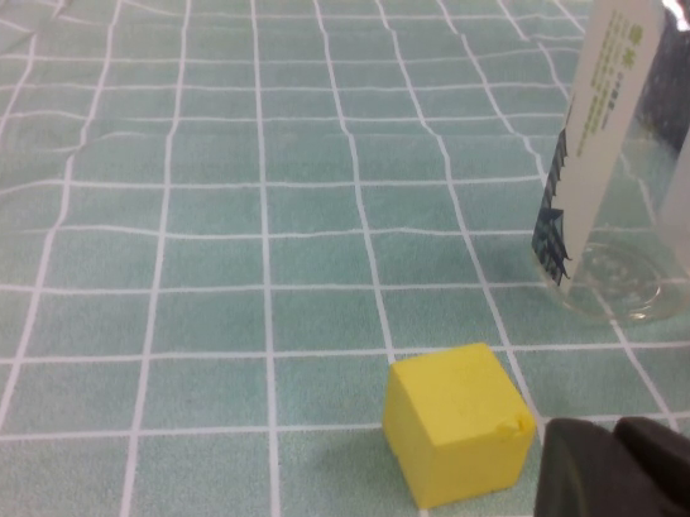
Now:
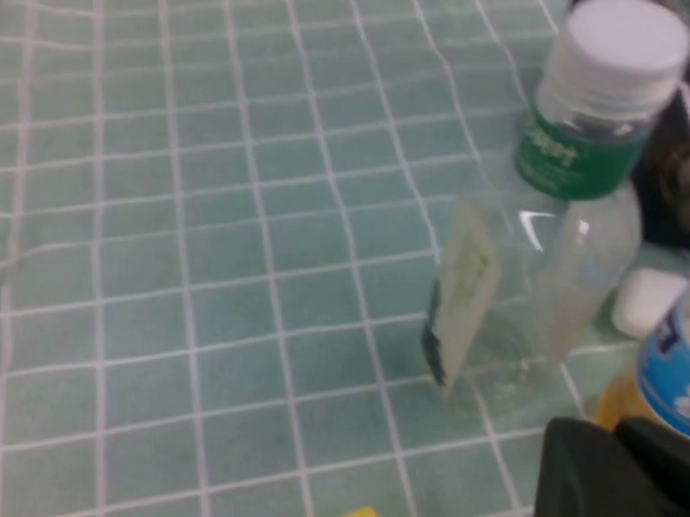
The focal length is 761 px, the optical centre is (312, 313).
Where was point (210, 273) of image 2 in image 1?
[290, 176]
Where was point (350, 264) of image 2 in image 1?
[446, 182]
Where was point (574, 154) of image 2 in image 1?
out of view
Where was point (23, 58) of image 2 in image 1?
[115, 14]
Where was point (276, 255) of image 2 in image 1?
[362, 166]
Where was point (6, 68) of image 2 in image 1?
[98, 19]
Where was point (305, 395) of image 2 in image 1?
[393, 284]
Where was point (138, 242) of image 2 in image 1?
[214, 147]
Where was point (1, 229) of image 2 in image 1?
[74, 126]
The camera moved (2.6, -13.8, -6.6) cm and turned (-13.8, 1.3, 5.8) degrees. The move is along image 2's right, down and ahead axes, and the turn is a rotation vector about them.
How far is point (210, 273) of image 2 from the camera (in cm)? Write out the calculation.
Same point in image 1: (290, 176)
Lens distortion: small
Corrected for the turn = (290, 176) rotated by (13.8, -1.3, -5.8) degrees = (246, -22)
Shift in y = -22 - 273 = -295 px
Pixels from centre = -22 - 313 = -335 px
Depth = (focal length * move down - pixels from centre * move ahead) / shift = (761 * (-13.8) - (-335) * (-6.6)) / (-295) = (-10501.8 - 2211) / (-295) = -12712.8 / (-295) = 43.1 cm
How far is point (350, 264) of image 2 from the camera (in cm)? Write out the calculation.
Same point in image 1: (446, 182)
Lens distortion: small
Corrected for the turn = (446, 182) rotated by (13.8, -1.3, -5.8) degrees = (413, -31)
Shift in y = -31 - 264 = -295 px
Pixels from centre = -31 - 313 = -344 px
Depth = (focal length * move down - pixels from centre * move ahead) / shift = (761 * (-13.8) - (-344) * (-6.6)) / (-295) = (-10501.8 - 2270.4) / (-295) = -12772.2 / (-295) = 43.3 cm
